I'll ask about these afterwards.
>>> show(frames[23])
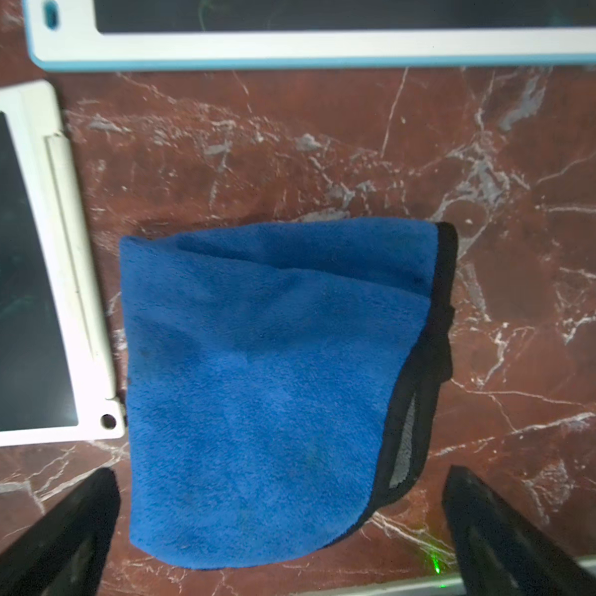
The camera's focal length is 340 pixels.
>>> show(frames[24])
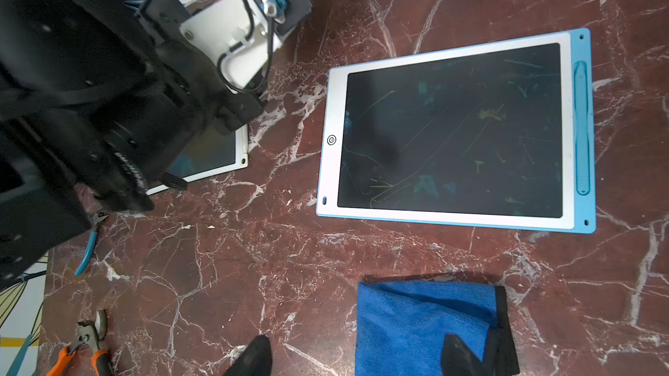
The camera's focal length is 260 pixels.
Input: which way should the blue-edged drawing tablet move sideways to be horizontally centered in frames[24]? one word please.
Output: Left.
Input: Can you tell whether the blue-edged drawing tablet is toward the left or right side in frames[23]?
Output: Left.
